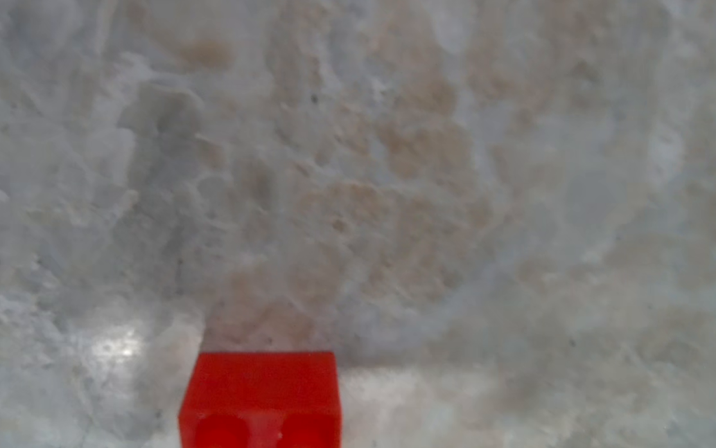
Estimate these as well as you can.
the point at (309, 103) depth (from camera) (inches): 3.2
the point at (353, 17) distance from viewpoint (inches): 3.1
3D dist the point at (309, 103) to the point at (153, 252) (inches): 1.7
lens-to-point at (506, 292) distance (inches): 3.9
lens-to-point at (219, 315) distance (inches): 3.6
